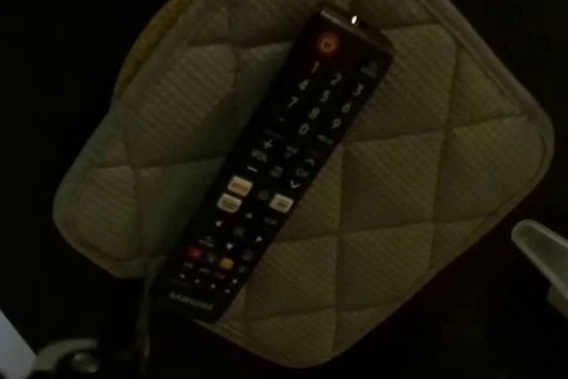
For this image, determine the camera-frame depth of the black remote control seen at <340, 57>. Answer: ~0.270 meters.
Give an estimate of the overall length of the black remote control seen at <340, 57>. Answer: ~0.162 meters.
